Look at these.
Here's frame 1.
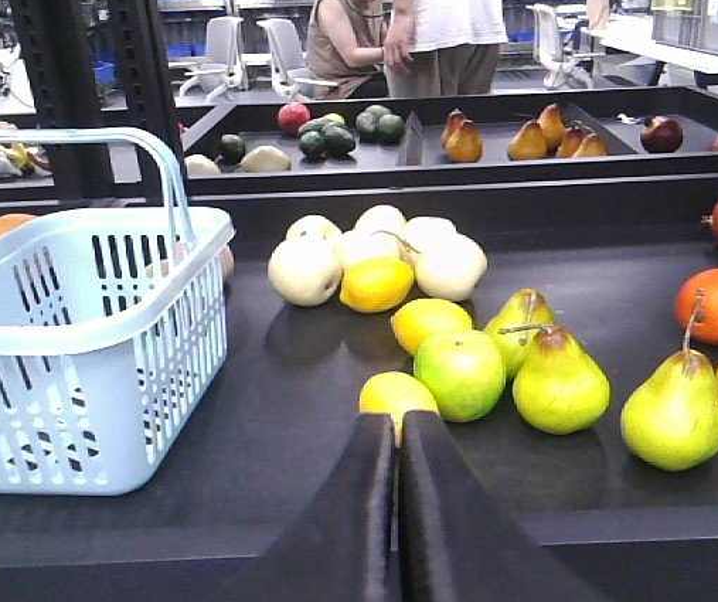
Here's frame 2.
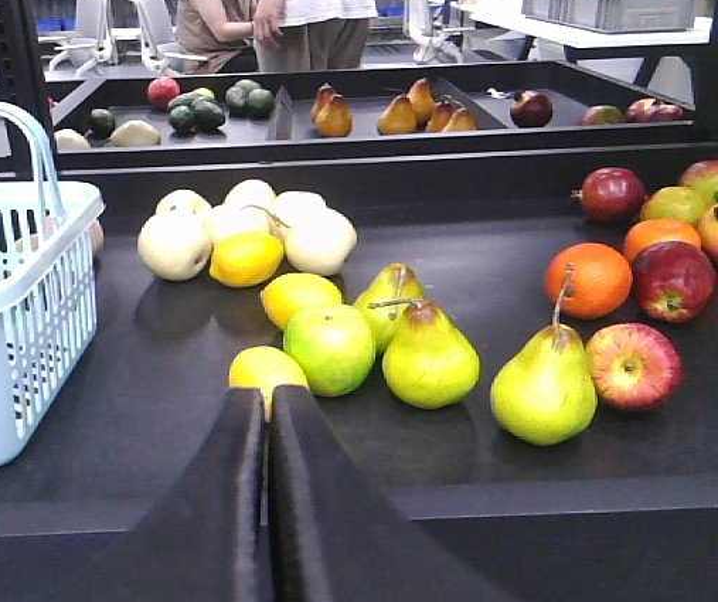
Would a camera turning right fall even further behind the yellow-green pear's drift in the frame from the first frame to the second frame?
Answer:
yes
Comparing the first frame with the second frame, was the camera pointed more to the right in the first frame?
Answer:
no
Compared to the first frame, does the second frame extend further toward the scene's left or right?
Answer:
right
